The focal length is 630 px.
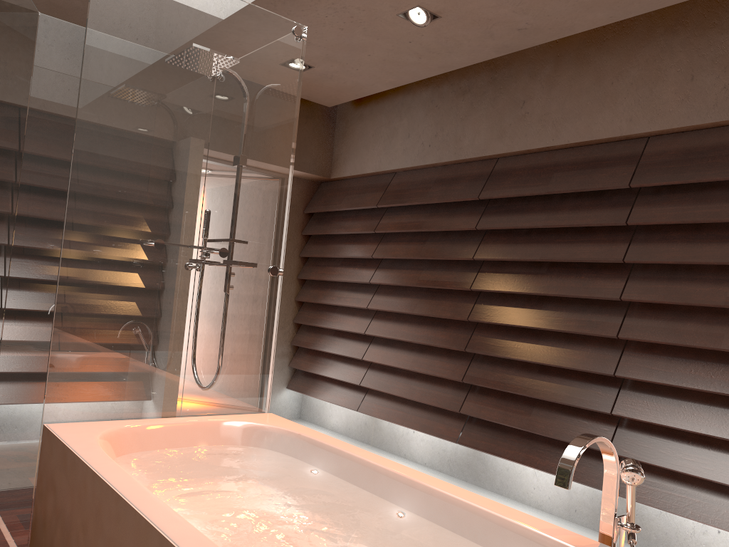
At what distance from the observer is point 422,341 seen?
418 cm

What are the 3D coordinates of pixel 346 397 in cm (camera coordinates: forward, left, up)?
(480, 14, -94)

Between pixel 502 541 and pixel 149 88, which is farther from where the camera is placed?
pixel 149 88

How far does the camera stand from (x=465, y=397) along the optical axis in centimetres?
391

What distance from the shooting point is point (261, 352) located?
106 inches

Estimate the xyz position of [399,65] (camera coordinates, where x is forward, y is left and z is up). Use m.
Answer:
(3.97, -0.22, 1.30)

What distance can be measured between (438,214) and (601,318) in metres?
1.39

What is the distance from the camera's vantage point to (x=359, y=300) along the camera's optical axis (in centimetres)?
478

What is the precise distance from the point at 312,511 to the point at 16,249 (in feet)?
6.49

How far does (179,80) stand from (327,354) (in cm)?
306

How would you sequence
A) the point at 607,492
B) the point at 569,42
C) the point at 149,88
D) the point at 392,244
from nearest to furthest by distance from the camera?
1. the point at 607,492
2. the point at 149,88
3. the point at 569,42
4. the point at 392,244

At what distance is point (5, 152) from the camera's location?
2649 mm

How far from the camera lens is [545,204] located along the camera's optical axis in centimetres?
362

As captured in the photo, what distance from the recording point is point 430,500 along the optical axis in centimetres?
183

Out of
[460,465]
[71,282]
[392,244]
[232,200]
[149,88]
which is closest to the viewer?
[71,282]

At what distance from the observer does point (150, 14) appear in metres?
2.36

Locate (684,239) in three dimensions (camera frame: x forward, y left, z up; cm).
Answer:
(298, -151, 16)

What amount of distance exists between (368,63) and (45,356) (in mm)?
2507

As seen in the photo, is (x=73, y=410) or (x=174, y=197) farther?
(x=174, y=197)

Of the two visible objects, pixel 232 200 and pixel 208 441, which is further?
pixel 232 200

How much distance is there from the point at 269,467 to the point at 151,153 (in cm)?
123

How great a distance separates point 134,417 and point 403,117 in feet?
10.1

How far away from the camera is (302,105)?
5119 mm
